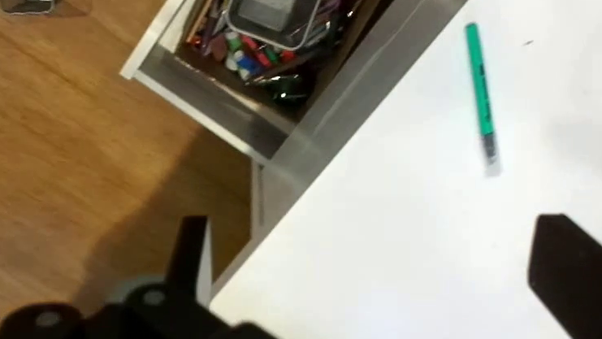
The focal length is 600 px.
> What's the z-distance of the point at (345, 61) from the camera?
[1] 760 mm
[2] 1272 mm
[1] 760 mm
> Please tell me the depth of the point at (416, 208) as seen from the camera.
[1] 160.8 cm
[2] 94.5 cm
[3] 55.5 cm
[3] 55.5 cm
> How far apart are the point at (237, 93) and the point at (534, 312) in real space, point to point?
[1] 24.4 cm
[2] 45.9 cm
[2] 45.9 cm
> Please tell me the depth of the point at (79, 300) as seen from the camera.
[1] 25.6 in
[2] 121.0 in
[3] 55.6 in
[3] 55.6 in
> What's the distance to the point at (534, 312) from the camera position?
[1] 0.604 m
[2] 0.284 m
[1] 0.604 m
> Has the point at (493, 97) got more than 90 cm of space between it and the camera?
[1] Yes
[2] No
[2] No
